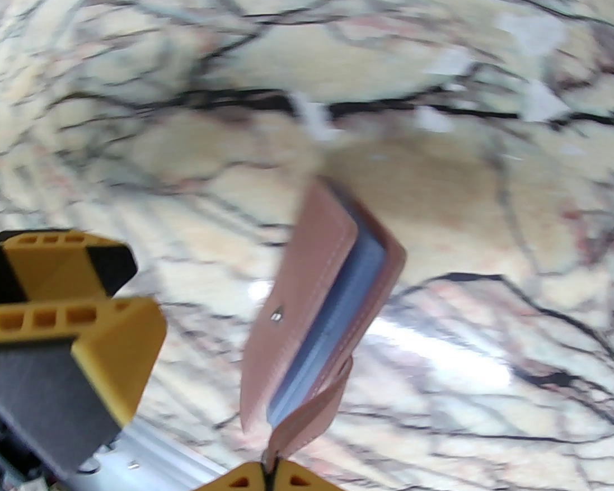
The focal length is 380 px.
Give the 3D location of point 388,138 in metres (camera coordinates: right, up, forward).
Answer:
(0.038, 0.049, 0.165)

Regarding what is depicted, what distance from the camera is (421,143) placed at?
0.527 feet

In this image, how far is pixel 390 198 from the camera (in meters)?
0.17

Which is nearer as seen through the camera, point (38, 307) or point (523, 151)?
point (38, 307)

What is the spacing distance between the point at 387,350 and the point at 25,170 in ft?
1.15

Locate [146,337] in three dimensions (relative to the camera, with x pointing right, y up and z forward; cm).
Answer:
(-5.0, -2.9, 10.9)

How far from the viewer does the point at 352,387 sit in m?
0.20

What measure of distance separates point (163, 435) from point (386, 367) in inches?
8.39

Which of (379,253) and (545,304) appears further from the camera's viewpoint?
(545,304)

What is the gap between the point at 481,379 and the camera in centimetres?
17.1

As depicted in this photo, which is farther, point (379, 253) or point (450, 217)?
point (450, 217)

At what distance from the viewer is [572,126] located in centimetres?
13.0

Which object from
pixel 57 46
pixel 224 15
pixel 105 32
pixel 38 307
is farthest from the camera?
pixel 57 46

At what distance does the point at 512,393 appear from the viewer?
16.5cm

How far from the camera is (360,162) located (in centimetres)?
17.3

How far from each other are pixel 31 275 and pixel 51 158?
18.3cm

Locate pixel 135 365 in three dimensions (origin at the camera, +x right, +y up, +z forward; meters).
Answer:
(-0.052, -0.036, 0.102)

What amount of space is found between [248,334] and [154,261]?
0.264 ft

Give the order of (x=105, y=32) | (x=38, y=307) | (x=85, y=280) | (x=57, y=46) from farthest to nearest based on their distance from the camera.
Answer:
(x=57, y=46) > (x=105, y=32) > (x=85, y=280) > (x=38, y=307)

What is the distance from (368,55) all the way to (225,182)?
0.10 m

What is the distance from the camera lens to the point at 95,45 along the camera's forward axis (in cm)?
21.6

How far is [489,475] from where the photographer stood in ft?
0.58

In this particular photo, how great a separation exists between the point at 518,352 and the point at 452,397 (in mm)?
44
